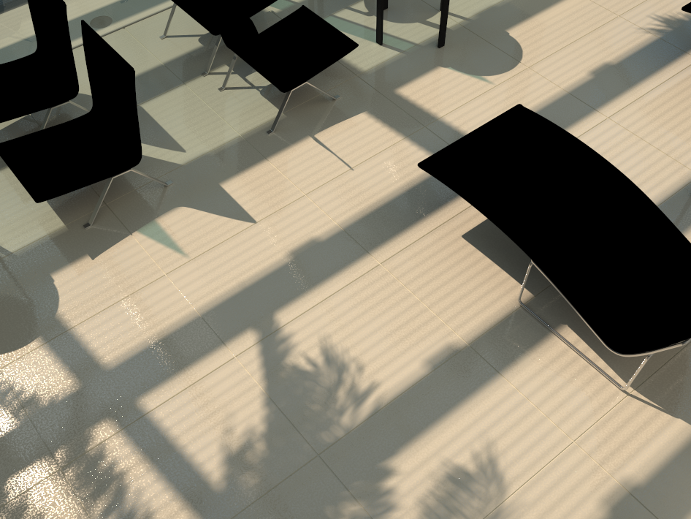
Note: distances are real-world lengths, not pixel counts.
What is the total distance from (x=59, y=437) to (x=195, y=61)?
347 centimetres

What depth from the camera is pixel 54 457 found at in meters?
3.37

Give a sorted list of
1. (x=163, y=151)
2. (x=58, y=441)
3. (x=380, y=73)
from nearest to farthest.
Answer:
(x=58, y=441) → (x=163, y=151) → (x=380, y=73)

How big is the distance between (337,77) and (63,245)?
255 centimetres

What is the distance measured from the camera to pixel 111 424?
3492 millimetres

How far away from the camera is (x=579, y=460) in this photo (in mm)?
3279

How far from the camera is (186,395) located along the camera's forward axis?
3.60 metres

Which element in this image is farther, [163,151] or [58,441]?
[163,151]

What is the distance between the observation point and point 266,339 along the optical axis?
12.6 ft

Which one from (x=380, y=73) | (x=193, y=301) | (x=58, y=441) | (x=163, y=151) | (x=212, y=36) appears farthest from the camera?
(x=212, y=36)

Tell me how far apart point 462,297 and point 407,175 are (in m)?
1.14

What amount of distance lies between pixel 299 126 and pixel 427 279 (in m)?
1.75

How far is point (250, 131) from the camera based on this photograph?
5.11m

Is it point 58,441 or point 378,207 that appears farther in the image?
point 378,207

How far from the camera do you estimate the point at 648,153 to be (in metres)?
4.85

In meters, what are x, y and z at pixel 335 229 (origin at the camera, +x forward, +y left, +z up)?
(4.43, 0.07, 0.19)

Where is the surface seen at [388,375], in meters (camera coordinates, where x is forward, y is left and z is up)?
(3.66, -0.25, -0.67)

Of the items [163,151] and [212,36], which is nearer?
[163,151]

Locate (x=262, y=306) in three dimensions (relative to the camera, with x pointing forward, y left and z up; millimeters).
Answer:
(4011, 520, -296)

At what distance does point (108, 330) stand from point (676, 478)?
132 inches

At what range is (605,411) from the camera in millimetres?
3469

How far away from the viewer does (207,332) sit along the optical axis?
12.8 ft

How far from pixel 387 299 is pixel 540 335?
956mm
